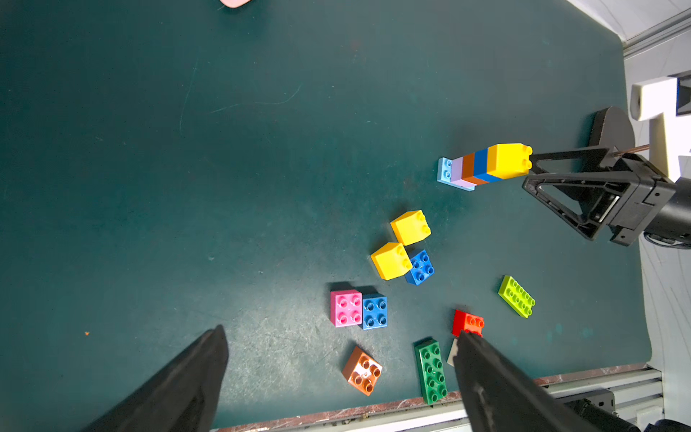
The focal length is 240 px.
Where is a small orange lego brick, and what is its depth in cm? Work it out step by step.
Position in the image: (363, 369)
Edges: (347, 361), (376, 380)
Span in the image = √((376 - 347)² + (380 - 361)²) = 35 px
Real span ≈ 3.8 cm
Distance = focal length × real span / span in the image = 240 × 3.8 / 35 = 26.1 cm
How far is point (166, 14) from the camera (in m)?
0.241
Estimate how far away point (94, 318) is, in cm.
20.4
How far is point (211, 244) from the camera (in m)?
0.238
